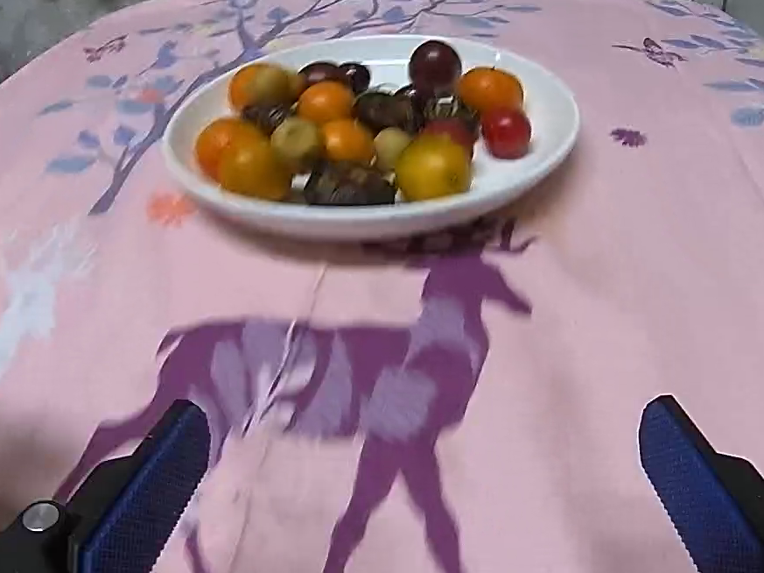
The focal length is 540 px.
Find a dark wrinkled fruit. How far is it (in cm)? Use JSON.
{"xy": [337, 182], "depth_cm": 24.3}
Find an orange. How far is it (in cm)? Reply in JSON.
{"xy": [488, 88], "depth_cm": 33.2}
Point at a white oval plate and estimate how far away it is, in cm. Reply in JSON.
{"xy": [551, 107], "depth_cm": 32.6}
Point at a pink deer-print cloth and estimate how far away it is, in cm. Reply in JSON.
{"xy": [424, 546], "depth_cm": 15.2}
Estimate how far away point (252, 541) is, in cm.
15.2
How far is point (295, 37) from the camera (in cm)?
49.2
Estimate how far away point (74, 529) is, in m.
0.062
